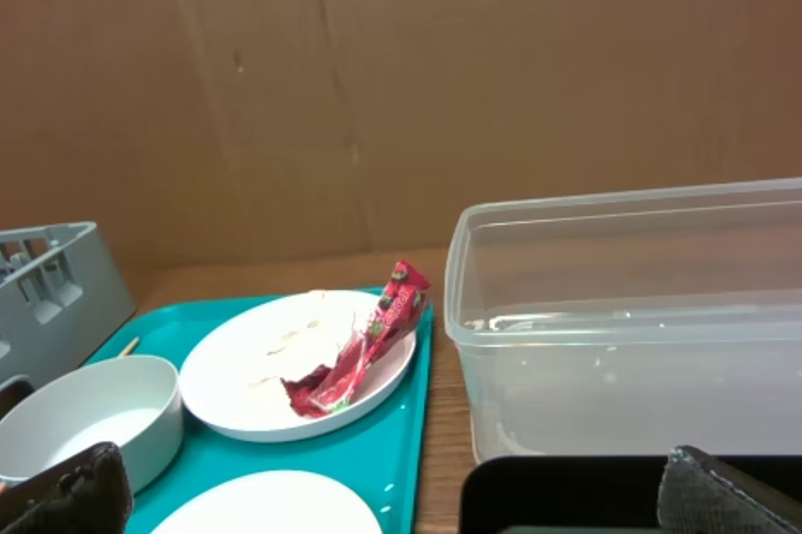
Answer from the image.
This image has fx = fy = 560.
1. For a person standing where the camera is and facing the same way, which hand, left or right, is nearer to the white bowl near [109, 402]?
left
2. To move the white bowl near [109, 402] farther from the frame's centre, would a left or right pan of the camera help?
right
